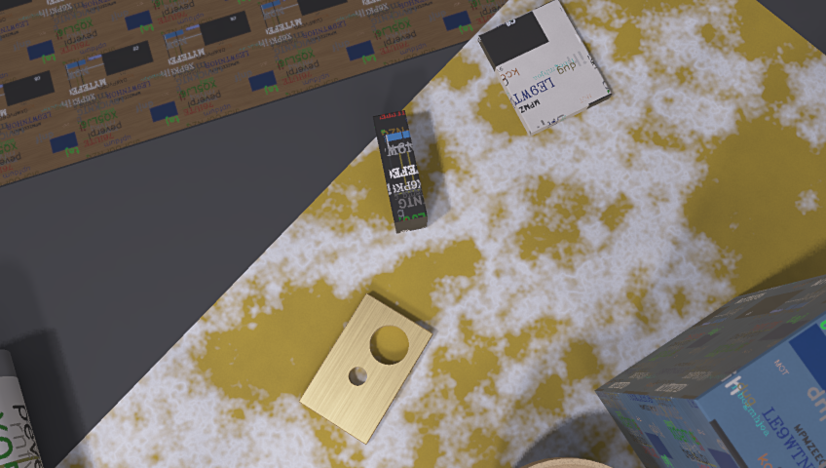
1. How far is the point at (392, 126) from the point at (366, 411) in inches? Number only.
6.2
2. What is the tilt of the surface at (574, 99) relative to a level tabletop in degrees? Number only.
0
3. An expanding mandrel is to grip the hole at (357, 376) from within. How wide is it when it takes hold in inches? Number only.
0.4
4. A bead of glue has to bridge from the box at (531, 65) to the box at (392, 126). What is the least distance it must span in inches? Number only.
2.5
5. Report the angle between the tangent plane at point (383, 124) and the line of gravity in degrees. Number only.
90
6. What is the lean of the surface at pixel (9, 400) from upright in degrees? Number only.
9
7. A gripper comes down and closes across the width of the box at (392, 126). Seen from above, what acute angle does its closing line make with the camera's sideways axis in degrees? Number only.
7
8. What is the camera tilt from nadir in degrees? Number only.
11
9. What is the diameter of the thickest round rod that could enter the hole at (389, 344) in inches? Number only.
0.9
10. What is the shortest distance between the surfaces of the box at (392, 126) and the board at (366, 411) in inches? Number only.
1.5
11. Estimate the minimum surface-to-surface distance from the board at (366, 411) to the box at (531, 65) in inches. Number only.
5.1
